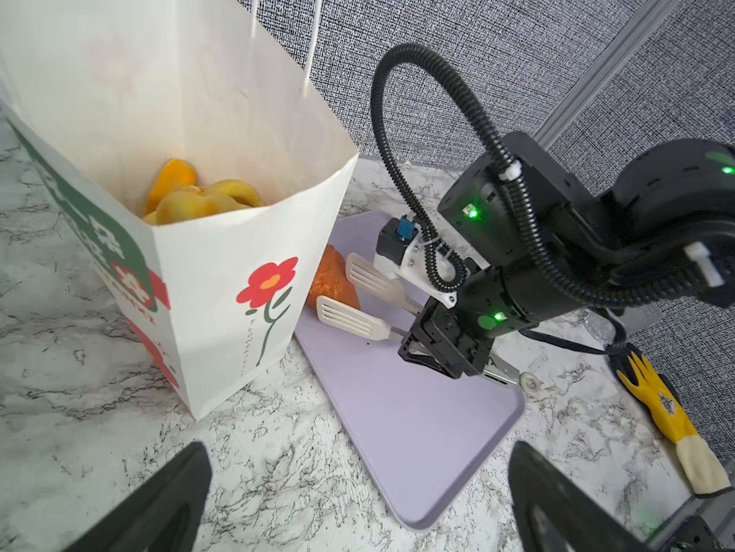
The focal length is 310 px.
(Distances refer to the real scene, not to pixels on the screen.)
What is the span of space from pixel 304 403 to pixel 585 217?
0.305 m

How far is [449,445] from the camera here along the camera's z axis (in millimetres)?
383

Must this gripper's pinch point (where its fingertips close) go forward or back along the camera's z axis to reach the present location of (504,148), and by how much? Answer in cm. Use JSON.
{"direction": "forward", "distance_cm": 7.1}

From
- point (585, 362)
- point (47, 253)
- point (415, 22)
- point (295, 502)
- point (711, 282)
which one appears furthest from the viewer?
point (585, 362)

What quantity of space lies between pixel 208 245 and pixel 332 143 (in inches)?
3.93

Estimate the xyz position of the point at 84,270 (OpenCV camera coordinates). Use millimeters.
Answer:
(-313, -5, 327)

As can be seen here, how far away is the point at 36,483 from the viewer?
232 millimetres

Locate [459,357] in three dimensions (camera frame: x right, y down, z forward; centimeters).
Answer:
(8.1, 6.7, 27.6)

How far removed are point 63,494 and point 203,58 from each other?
34.3cm

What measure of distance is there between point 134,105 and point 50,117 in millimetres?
57

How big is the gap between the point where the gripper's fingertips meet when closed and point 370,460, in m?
0.281

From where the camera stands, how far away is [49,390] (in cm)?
26.4

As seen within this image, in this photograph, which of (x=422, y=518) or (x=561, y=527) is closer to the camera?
(x=561, y=527)

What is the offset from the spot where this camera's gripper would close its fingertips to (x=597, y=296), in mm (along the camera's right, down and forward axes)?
(138, -42, 92)

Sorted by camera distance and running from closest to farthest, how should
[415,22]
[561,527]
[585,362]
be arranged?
[561,527] < [415,22] < [585,362]

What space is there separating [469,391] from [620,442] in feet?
0.936

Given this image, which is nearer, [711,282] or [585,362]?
[711,282]

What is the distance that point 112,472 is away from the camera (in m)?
0.253

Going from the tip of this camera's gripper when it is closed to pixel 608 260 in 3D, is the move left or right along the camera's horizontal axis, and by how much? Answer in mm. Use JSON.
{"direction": "right", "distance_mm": 146}

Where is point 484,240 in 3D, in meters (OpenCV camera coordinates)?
(0.083, -0.023, 0.223)

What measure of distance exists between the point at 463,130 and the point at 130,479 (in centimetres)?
81.8

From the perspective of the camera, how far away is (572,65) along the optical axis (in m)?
0.710

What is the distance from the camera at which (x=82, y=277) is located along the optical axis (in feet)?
1.059

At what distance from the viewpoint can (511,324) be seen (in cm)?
25.6

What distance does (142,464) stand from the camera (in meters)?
0.263

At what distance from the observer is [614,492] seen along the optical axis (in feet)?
1.462

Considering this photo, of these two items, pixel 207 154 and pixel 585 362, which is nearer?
pixel 207 154
